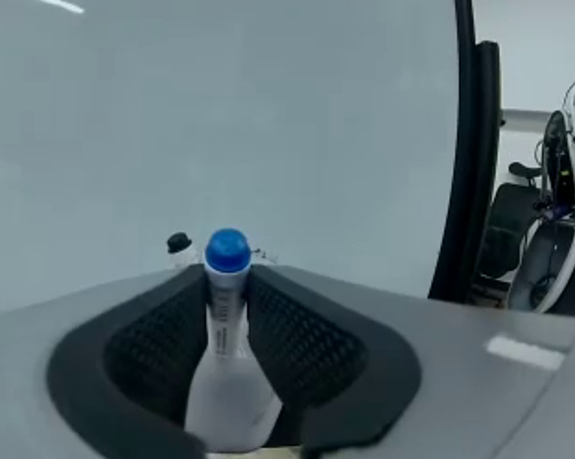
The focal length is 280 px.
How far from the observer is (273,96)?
16.9 centimetres

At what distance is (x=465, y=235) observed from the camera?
23.5 centimetres

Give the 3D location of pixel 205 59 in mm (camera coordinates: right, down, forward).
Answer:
(-51, -108, 150)

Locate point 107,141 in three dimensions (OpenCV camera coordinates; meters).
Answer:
(-0.119, -0.053, 0.153)

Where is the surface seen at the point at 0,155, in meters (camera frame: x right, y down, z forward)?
(-0.211, -0.037, 0.136)

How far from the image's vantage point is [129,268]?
18.7 cm

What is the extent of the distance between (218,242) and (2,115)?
197 mm

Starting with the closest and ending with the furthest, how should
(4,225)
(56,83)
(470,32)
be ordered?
(56,83), (4,225), (470,32)

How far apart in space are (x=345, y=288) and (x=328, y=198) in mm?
114

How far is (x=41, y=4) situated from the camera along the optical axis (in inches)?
4.05

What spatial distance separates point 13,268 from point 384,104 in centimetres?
32.0

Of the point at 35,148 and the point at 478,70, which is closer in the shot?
the point at 35,148

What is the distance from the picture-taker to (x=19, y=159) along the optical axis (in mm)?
141

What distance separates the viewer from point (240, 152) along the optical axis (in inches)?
6.96

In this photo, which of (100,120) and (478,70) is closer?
(100,120)

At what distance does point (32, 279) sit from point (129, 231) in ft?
0.334

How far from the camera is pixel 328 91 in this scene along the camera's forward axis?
6.96 inches

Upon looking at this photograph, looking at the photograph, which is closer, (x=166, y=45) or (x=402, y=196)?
(x=166, y=45)

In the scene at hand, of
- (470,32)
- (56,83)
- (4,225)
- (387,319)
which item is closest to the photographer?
(387,319)

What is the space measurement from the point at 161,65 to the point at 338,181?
0.148 meters

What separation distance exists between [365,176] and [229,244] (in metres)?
0.134

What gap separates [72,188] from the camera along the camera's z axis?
158 mm

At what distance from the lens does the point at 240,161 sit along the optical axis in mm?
179
